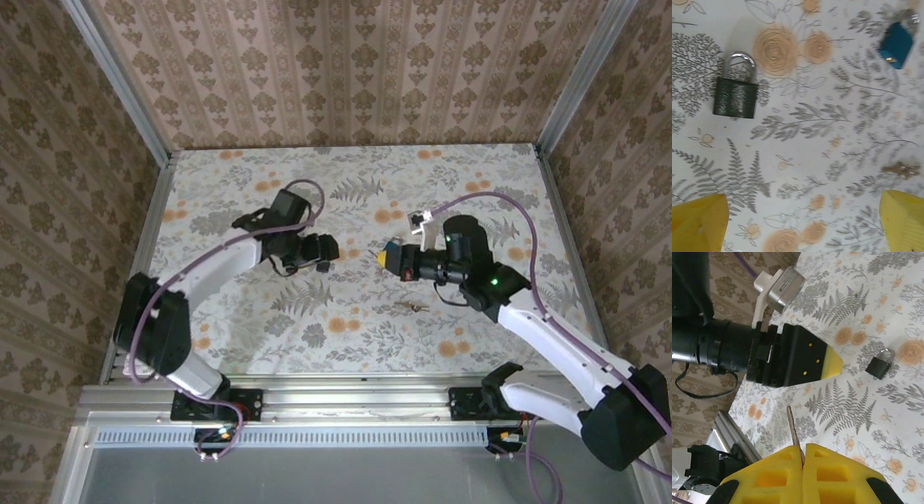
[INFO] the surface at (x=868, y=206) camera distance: 0.28 metres
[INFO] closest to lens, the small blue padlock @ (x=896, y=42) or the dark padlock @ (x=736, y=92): the dark padlock
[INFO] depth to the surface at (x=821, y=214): 0.24 metres
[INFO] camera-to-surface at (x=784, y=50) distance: 0.18 metres
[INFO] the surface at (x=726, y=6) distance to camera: 0.16 metres
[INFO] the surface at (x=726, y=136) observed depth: 0.18 metres
